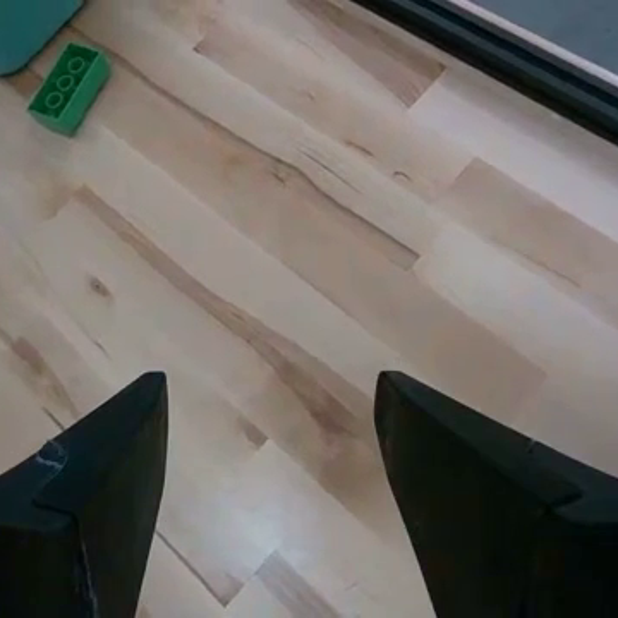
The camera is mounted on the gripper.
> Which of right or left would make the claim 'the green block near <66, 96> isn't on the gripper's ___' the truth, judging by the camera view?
right
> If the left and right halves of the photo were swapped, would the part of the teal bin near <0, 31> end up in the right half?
yes
